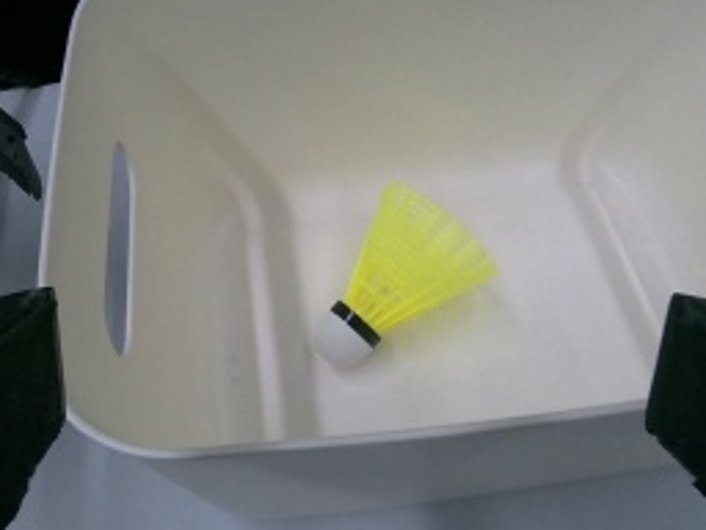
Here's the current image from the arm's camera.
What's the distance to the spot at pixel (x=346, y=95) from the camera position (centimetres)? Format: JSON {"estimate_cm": 28.4}
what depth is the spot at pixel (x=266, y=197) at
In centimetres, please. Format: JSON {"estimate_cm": 32.1}
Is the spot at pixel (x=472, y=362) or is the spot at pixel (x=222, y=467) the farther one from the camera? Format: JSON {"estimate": "spot at pixel (x=472, y=362)"}
